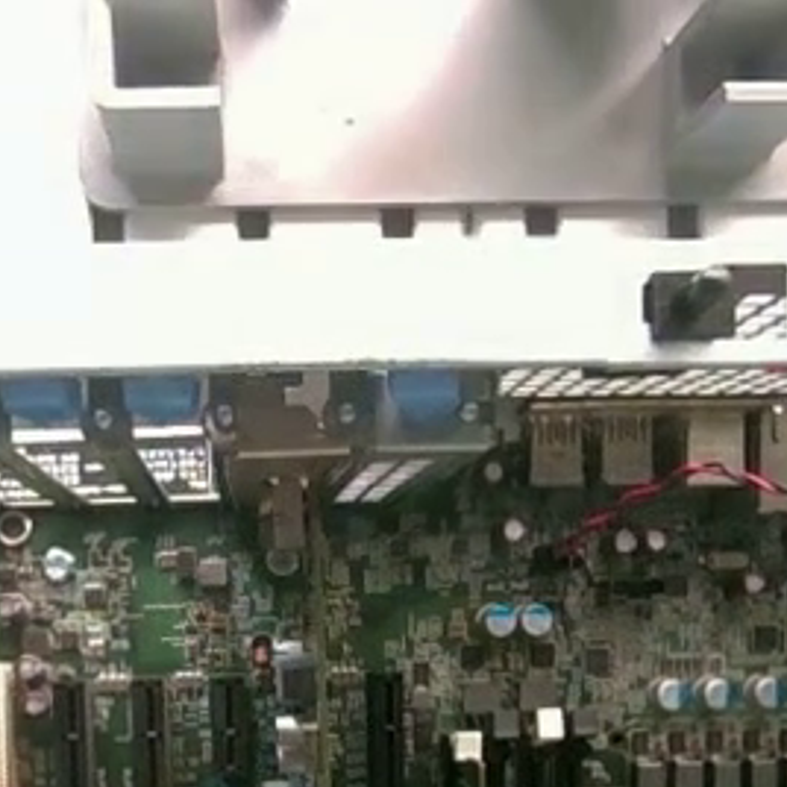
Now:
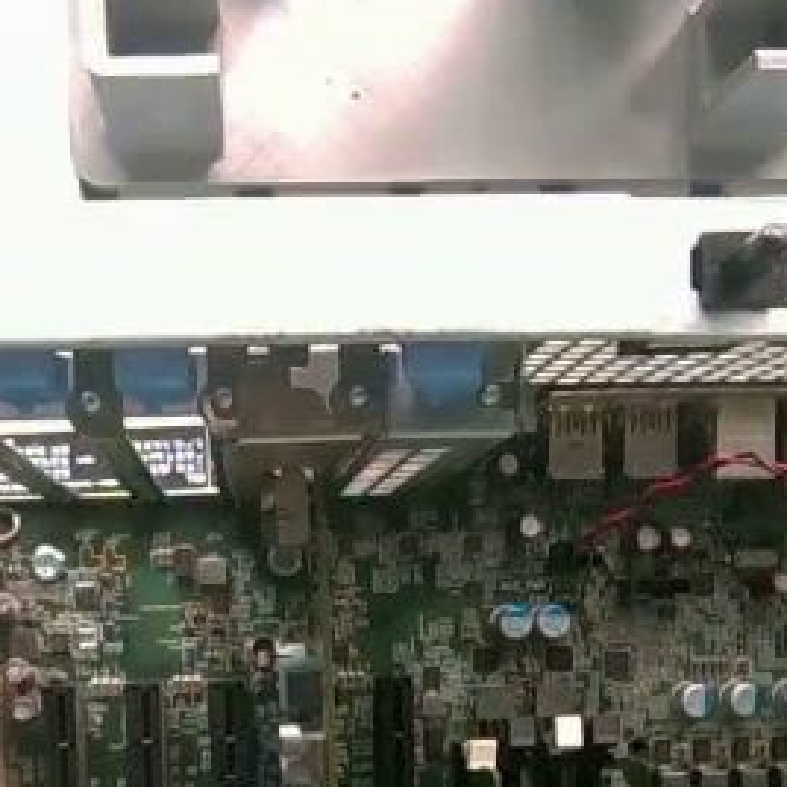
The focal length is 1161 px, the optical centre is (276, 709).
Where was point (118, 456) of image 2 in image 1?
[126, 466]
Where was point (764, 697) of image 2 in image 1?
[736, 692]
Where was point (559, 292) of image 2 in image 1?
[524, 325]
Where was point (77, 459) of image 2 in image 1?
[86, 466]
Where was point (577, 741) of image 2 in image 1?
[558, 733]
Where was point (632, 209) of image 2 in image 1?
[588, 252]
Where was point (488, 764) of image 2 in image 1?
[474, 755]
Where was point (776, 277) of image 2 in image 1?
[719, 311]
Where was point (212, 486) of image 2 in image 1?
[213, 491]
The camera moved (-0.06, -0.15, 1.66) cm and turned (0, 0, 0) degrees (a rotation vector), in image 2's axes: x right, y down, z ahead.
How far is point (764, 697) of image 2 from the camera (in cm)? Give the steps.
Match in image 1: (736, 692)
Lens distortion: small
With the camera's turn undone = (736, 692) rotated by (0, 0, 0) degrees = (736, 692)
Shift in x = 736 - 764 = -28 px
Pixels from centre = 736 - 276 = 460 px
Depth = (focal length · move right - pixels from centre · move ahead) / shift = (1161 · (-0.06) - 460 · 1.66) / (-28) = (-69.66 - 763.6) / (-28) = -833.26 / (-28) = 29.8 cm
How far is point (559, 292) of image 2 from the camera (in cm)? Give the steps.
Match in image 1: (524, 325)
Lens distortion: small
With the camera's turn undone = (524, 325) rotated by (0, 0, 0) degrees = (524, 325)
Shift in x = 524 - 559 = -35 px
Pixels from centre = 524 - 276 = 248 px
Depth = (focal length · move right - pixels from centre · move ahead) / shift = (1161 · (-0.06) - 248 · 1.66) / (-35) = (-69.66 - 411.68) / (-35) = -481.34 / (-35) = 13.8 cm
